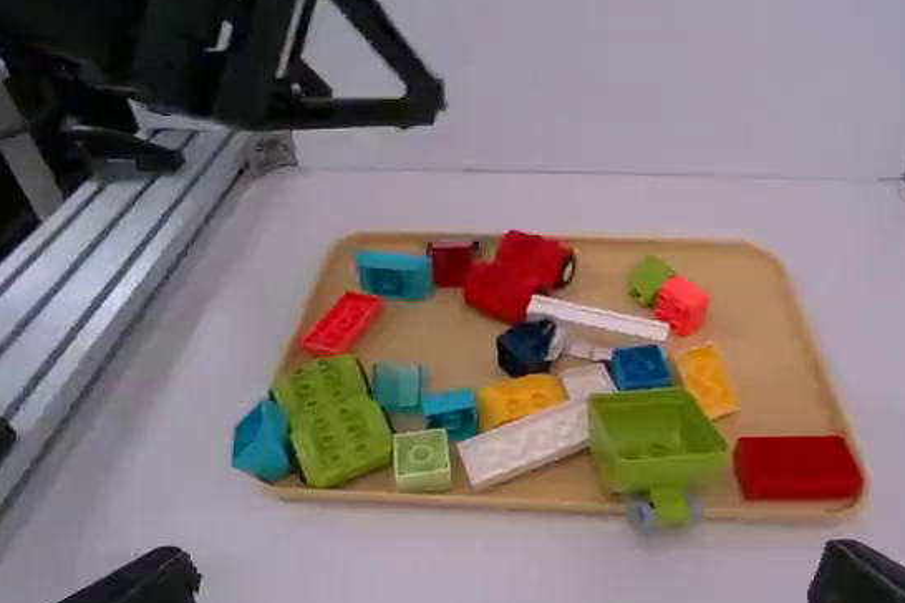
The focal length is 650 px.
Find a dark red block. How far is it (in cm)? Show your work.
Location: (796, 466)
Edges: (733, 467), (859, 467)
Size in the image = 859 - 733 = 126 px
Real size ≈ 7.1 cm
Distance from the camera = focal length × real size / size in the image = 650 × 7.1 / 126 = 36.6 cm
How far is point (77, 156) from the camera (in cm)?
60.4
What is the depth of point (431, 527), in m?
0.379
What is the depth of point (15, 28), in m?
0.191
